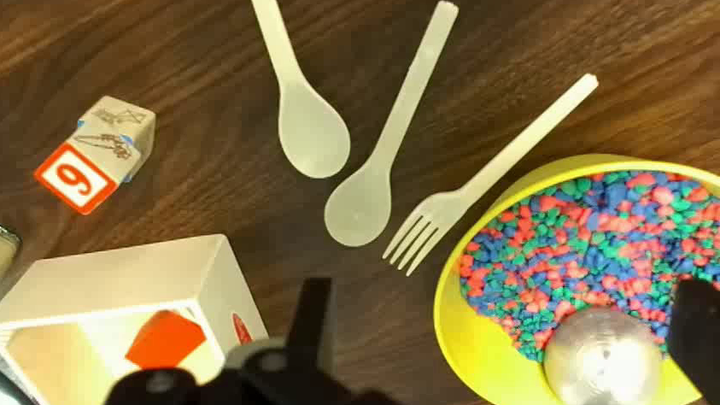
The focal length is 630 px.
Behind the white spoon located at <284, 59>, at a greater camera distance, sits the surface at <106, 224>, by 6.8 centimeters.
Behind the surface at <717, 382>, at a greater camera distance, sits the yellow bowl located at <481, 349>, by 23.1 centimeters.
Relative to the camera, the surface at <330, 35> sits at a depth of 31.8 centimeters.
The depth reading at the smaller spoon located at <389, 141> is 33.7 centimeters.
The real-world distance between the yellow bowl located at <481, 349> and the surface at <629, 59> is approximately 17.9 centimeters.
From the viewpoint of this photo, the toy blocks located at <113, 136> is 31.7 centimeters away.
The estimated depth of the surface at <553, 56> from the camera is 31.4 centimeters.
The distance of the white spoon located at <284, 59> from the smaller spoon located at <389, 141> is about 6.8 centimeters.
